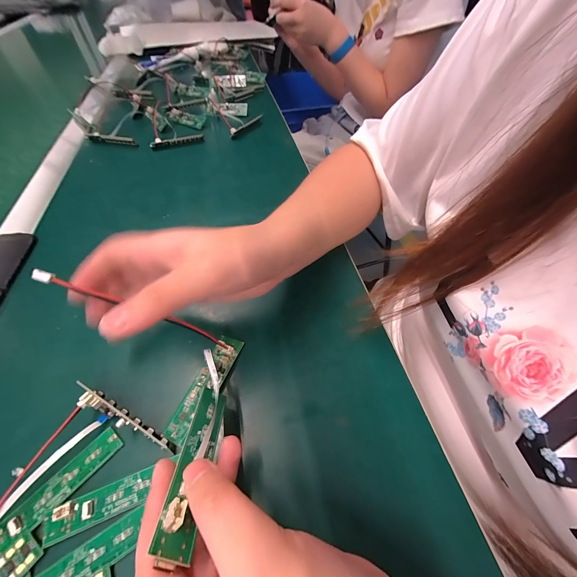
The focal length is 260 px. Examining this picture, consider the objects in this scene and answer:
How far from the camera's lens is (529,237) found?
14.3 centimetres

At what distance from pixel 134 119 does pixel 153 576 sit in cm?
62.1

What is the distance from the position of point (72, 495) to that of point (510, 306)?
29.0 centimetres

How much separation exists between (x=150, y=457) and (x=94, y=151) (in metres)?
0.463

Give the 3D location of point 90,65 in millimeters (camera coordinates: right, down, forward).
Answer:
(-1274, -1434, 1671)

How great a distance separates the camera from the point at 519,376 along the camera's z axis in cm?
14.0

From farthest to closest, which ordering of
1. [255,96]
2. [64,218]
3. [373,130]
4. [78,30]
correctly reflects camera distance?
[78,30] > [255,96] > [64,218] > [373,130]

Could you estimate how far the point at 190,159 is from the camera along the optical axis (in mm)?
423

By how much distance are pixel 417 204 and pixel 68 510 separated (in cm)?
35.7

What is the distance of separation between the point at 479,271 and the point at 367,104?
67.1 cm

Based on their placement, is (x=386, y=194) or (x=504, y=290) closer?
(x=504, y=290)

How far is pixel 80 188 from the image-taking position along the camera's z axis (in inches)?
14.36

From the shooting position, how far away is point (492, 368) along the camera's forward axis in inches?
5.86

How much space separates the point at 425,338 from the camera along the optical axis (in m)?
0.226

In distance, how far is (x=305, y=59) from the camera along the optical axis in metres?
0.676

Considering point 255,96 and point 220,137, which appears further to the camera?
point 255,96

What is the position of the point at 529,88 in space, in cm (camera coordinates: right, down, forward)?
(14.1, -11.7, 15.2)

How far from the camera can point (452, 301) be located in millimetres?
175

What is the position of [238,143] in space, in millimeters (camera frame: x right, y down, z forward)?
(-87, -251, 448)

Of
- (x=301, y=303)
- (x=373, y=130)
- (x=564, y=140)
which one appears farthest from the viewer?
(x=373, y=130)

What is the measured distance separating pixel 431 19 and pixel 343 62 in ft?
0.565

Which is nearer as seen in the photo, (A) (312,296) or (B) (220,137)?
(A) (312,296)

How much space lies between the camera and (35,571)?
140 mm
